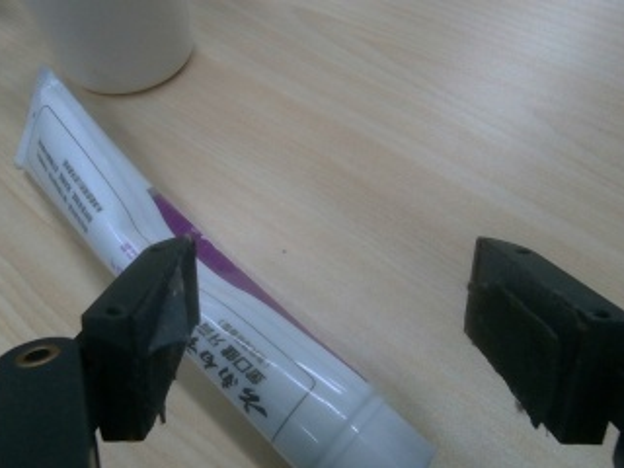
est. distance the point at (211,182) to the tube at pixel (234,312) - 3 inches
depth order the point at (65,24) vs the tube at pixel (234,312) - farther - The point at (65,24)
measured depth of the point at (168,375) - 3 inches
